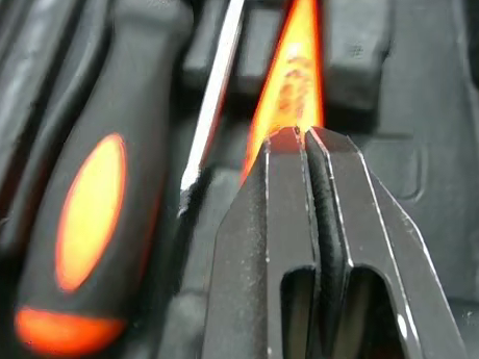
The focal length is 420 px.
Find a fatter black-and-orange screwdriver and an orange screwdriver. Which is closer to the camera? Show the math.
Fatter black-and-orange screwdriver: at (89, 247), depth ≈ 8.8 cm
Orange screwdriver: at (291, 101), depth ≈ 10.8 cm
Compare the depths: 8.8 < 10.8
Closer to the camera: fatter black-and-orange screwdriver
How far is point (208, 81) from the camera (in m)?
0.116
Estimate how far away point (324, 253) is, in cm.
6.4
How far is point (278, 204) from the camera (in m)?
0.065
